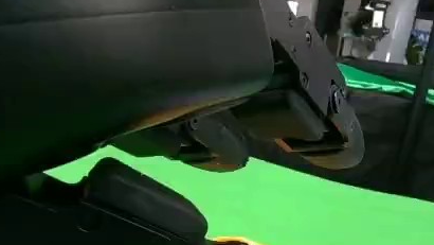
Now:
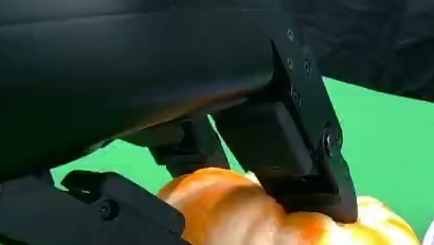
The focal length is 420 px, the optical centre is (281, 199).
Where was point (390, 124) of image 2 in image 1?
[339, 207]
